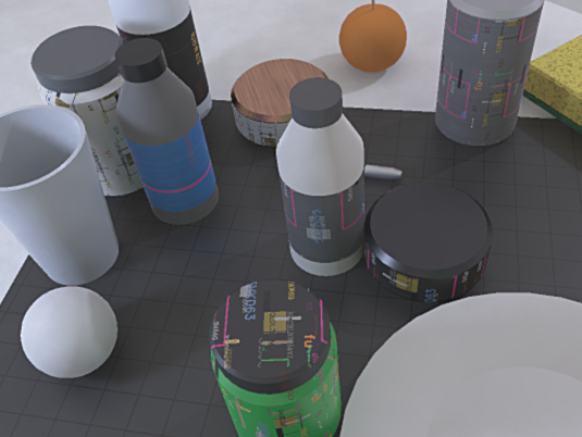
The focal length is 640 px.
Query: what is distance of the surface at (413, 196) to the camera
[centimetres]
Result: 44.3
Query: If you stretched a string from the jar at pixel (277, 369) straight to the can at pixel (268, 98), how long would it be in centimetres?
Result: 29.0
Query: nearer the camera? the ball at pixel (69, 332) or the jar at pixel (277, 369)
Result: jar
